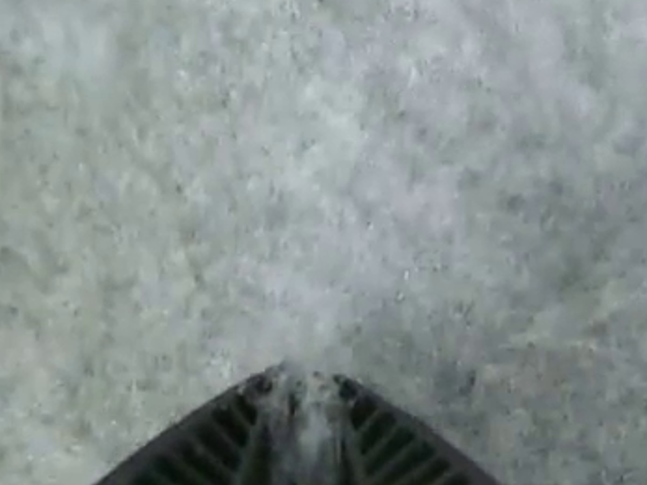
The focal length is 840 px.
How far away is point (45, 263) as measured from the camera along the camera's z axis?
0.513 feet

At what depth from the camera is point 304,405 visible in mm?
136

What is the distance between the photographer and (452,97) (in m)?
0.180

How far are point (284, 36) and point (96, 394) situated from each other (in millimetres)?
81

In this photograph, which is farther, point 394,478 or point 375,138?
point 375,138

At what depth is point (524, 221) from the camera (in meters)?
0.176

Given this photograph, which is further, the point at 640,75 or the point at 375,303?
the point at 640,75

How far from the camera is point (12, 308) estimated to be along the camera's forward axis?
15.4 centimetres

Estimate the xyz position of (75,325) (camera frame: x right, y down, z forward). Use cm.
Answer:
(-4.5, 1.5, 15.5)

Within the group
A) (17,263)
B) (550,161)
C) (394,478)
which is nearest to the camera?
(394,478)

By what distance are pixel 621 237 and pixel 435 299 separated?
0.045m

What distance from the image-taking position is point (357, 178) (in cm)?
17.1

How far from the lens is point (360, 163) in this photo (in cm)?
17.2

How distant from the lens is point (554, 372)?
0.169 meters

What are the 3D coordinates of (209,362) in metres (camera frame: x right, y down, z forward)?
(-0.021, 0.022, 0.157)

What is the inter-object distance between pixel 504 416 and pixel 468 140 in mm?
58

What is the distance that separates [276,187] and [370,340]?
36mm

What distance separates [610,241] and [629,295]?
0.012m

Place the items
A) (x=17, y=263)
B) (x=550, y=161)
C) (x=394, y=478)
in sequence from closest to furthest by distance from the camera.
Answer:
(x=394, y=478), (x=17, y=263), (x=550, y=161)

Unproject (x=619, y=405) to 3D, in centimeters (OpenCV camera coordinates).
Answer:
(6.1, 3.4, 17.0)

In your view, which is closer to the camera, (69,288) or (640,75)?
(69,288)

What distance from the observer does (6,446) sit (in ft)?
0.486
